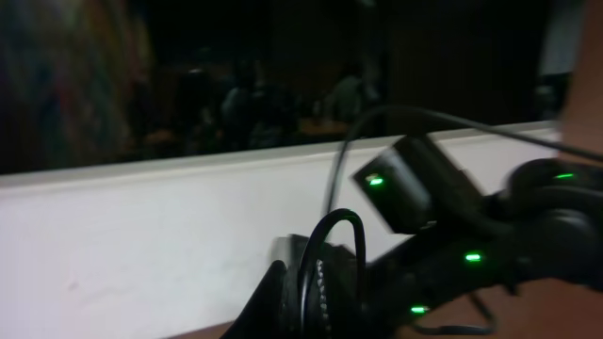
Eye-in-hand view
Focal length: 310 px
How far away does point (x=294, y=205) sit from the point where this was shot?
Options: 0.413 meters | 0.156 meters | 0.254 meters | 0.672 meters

0.672 meters

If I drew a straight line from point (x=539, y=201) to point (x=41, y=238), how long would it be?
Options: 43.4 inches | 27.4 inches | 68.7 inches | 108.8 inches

27.4 inches

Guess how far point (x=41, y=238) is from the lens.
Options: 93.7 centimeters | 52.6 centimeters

52.6 centimeters

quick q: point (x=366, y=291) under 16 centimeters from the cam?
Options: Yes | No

No

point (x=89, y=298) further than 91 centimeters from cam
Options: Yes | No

No

